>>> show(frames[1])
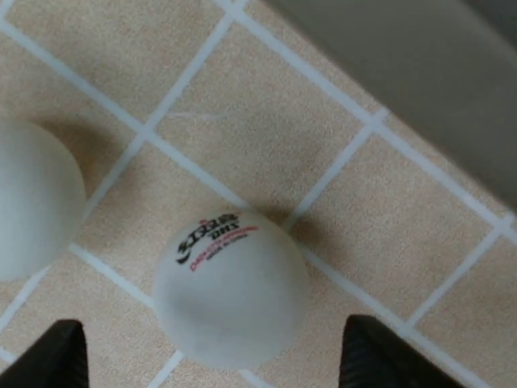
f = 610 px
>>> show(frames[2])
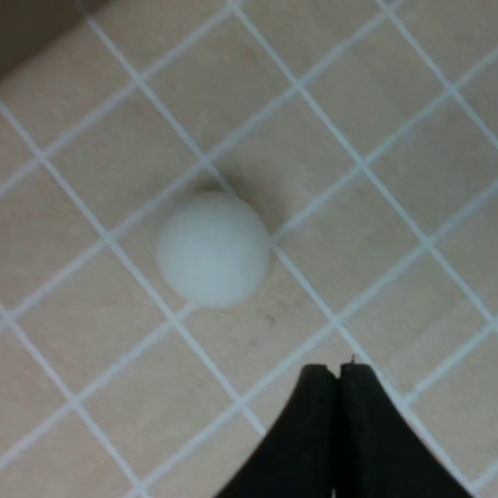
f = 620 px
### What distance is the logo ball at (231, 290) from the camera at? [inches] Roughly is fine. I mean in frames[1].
5 inches.

